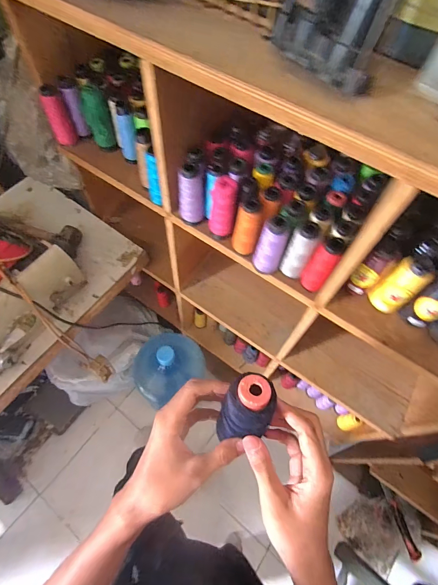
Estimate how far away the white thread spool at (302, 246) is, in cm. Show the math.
Opposite edges: (314, 222), (286, 277)
Actual span ≈ 10.2 cm
Apparent span = √((314 - 286)² + (277 - 222)²) = 62 px
Focal length ≈ 300 px
Depth = focal length · actual span / apparent span = 300 · 10.2 / 62 = 49.4 cm
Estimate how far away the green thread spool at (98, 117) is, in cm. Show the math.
Opposite edges: (88, 83), (106, 150)
Actual span ≈ 14.5 cm
Apparent span = √((106 - 88)² + (150 - 83)²) = 69 px
Depth = focal length · actual span / apparent span = 300 · 14.5 / 69 = 63.0 cm
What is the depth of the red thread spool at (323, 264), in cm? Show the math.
Opposite edges: (339, 238), (306, 290)
Actual span ≈ 10.0 cm
Apparent span = √((339 - 306)² + (290 - 238)²) = 62 px
Depth = focal length · actual span / apparent span = 300 · 10.0 / 62 = 48.4 cm
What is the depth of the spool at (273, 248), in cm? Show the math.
Opposite edges: (281, 216), (261, 273)
Actual span ≈ 10.1 cm
Apparent span = √((281 - 261)² + (273 - 216)²) = 60 px
Depth = focal length · actual span / apparent span = 300 · 10.1 / 60 = 50.5 cm
